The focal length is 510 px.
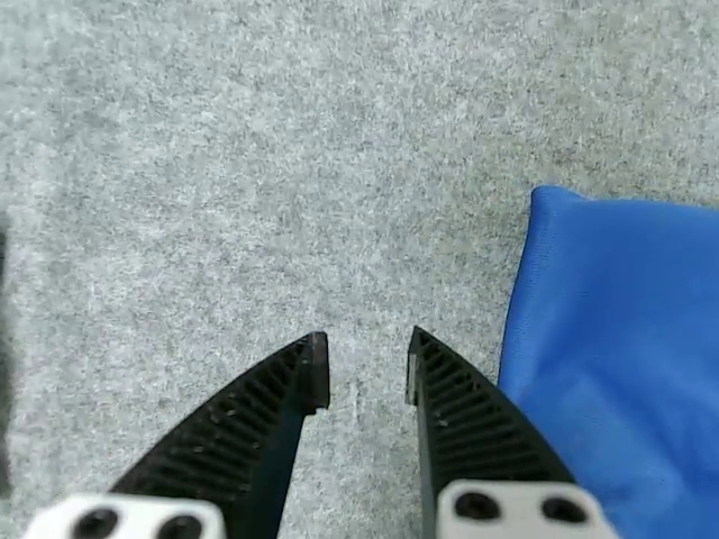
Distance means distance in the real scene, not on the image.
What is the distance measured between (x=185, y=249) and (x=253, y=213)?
2.9 cm

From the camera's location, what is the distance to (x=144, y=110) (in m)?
0.195

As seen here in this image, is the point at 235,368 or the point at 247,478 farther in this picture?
the point at 235,368

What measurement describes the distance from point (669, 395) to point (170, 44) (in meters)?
0.232

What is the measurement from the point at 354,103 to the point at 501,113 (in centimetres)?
5.8

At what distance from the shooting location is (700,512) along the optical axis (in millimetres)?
195

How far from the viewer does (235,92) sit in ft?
0.643

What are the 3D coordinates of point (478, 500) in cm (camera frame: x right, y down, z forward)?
(1.9, 3.5, 7.5)

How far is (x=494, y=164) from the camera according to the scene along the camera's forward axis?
0.204 meters

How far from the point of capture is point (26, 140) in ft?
0.633

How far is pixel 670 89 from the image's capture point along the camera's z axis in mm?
203

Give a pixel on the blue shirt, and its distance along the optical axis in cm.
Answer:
[618,372], 19.9 cm

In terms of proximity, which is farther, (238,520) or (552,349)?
(552,349)

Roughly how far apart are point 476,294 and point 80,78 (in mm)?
174

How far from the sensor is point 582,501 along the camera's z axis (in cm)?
7.4

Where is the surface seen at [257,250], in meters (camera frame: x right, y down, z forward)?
(-0.034, -0.005, 0.200)

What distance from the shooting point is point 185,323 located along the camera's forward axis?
19.9 cm

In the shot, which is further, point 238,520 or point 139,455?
point 139,455
